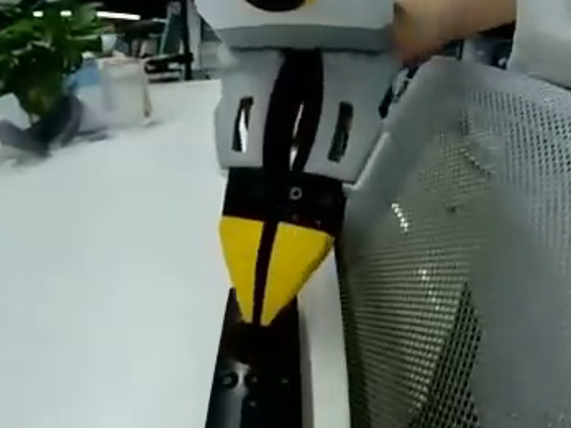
The depth of the surface at [499, 210] is 16.1 cm.
The surface at [307, 381] sits 14.6 cm from the camera.
Relative to the camera, the surface at [465, 161] sits at a depth of 19.4 cm.
A string stretched from the surface at [432, 236] to the white counter at [7, 348] would measure 26.4 cm.
The offset in depth of the surface at [99, 148] relative to the white counter at [7, 348] is 35.6 cm.
